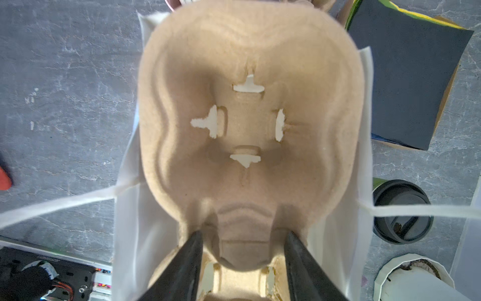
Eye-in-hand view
- Wrist camera up/down from the tool axis toward the dark sheet near [408, 78]: up
- fingertip-to-dark sheet near [408, 78] lateral offset: right 0.296 m
- the dark sheet near [408, 78] depth along approach from the gripper tips: 0.251 m
